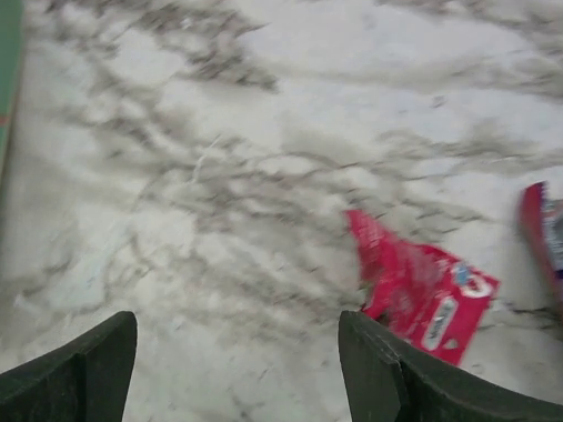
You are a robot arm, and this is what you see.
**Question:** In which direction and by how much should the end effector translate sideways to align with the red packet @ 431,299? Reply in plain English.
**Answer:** Should be 9 centimetres right.

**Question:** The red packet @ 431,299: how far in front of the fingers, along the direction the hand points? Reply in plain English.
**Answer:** Approximately 4 centimetres.

